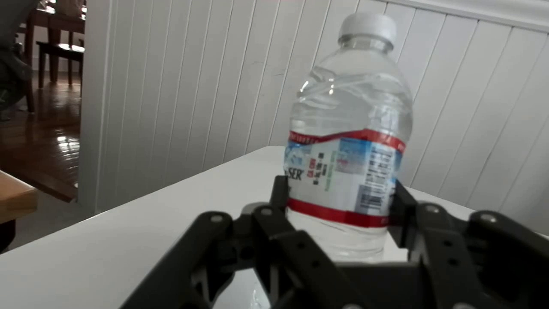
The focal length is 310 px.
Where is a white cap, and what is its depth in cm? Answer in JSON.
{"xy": [368, 27], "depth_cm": 15.6}
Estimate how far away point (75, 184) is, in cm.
174.1
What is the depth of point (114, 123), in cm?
138.2
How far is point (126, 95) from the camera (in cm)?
132.9
